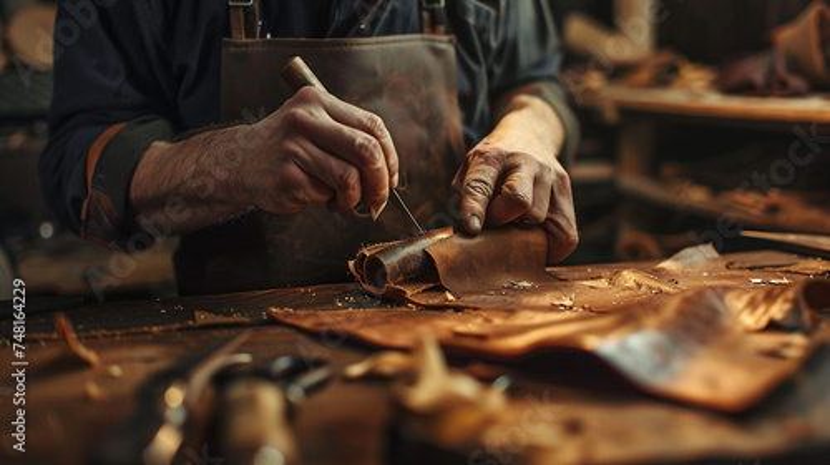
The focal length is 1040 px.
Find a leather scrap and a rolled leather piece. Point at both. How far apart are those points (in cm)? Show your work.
Leather scrap: pixel (75, 342), depth ≈ 86.9 cm
Rolled leather piece: pixel (455, 261), depth ≈ 106.5 cm
Offset in the image plane ≈ 33.1 cm
Depth offset = 106.5 − 86.9 = 19.6 cm
Distance = √(offset in the image plane² + depth offset²) = √(33.1² + 19.6²) = 38.5 cm
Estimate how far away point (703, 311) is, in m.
0.857
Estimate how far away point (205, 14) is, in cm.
121.3
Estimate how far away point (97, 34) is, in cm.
123.3
